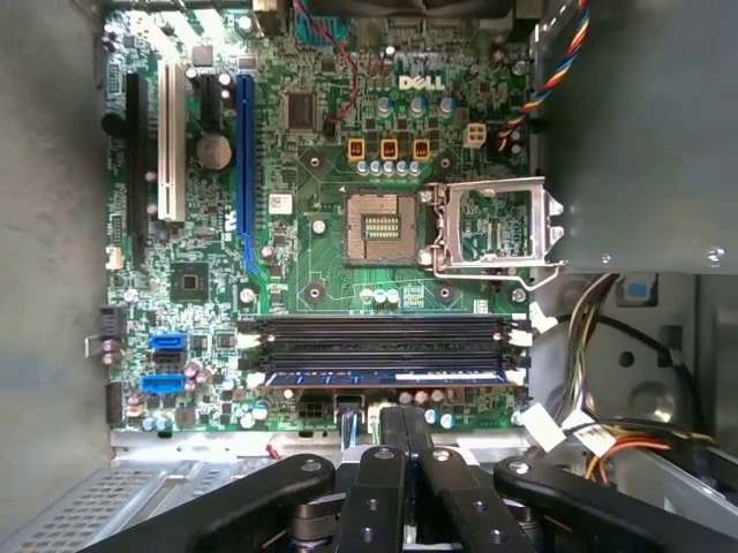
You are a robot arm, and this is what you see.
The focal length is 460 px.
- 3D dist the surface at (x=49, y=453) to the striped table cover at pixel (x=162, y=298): can't see any striped table cover
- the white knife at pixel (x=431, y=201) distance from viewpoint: no white knife visible
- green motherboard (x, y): (x=336, y=161)
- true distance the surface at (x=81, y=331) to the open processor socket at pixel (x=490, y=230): 23.4 centimeters
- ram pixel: (x=379, y=376)
